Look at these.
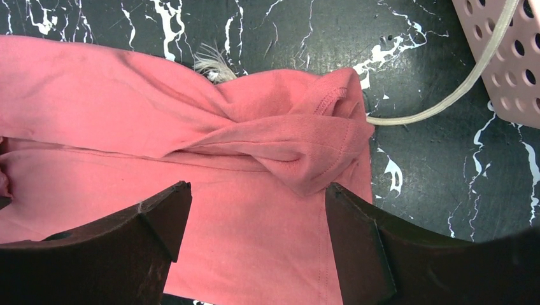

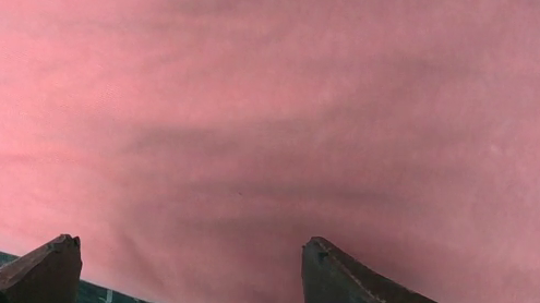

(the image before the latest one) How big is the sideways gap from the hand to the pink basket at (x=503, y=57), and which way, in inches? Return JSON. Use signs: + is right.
{"right_in": 5.2}

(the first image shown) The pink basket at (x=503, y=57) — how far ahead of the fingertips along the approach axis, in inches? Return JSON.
{"value_in": 1.9}

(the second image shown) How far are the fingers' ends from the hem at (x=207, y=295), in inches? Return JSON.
{"value_in": 1.7}

